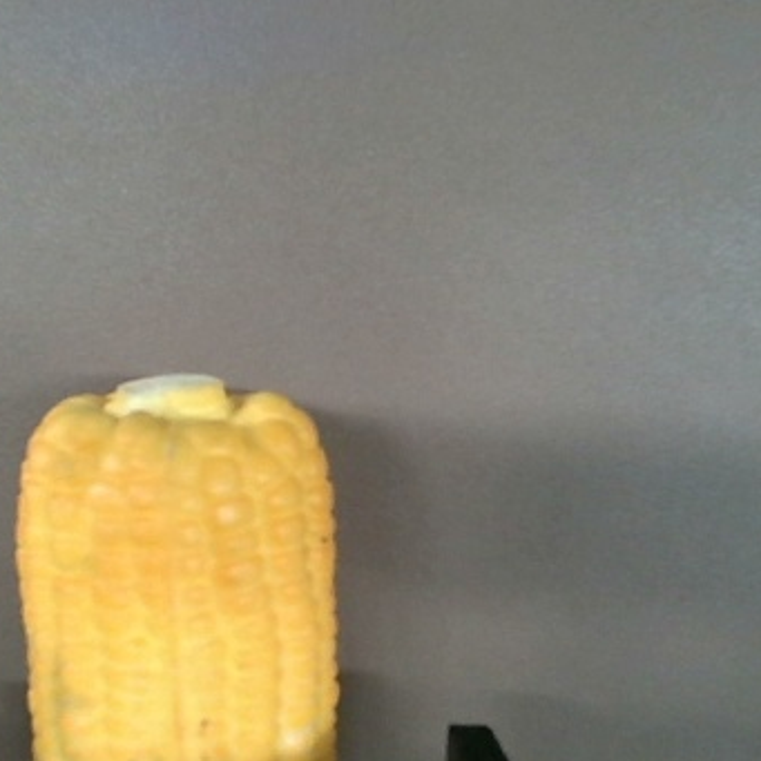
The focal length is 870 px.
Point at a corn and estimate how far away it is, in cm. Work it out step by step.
Position in the image: (175, 554)
Edge pixels: (30, 668), (335, 668)
Apparent size = 335 - 30 = 305 px
True size ≈ 4.7 cm
Depth = focal length · true size / apparent size = 870 · 4.7 / 305 = 13.4 cm
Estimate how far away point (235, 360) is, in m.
0.16
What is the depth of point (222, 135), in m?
0.15
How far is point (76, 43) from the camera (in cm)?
15.2
